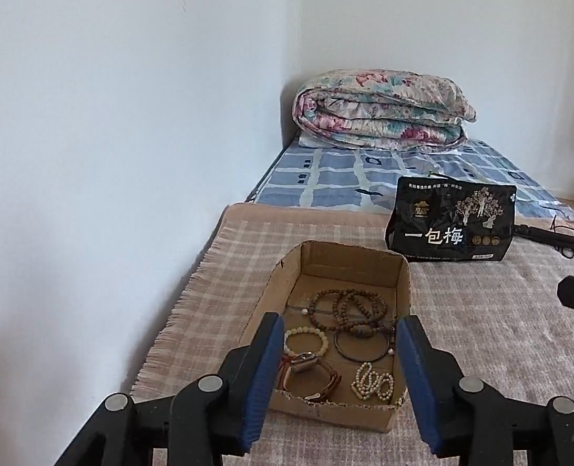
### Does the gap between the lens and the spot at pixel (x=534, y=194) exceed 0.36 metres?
Yes

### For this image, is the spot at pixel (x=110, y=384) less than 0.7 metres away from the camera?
Yes

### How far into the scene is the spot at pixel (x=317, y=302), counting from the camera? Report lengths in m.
Estimated at 0.455 metres.

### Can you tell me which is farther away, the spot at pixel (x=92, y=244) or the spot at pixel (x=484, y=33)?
The farther one is the spot at pixel (x=484, y=33).

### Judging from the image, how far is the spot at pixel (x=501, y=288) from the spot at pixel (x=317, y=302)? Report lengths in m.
approx 0.315 metres

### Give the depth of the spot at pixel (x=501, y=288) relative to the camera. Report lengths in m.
0.451 metres.

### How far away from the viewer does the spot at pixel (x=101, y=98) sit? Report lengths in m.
Close to 0.294 metres.

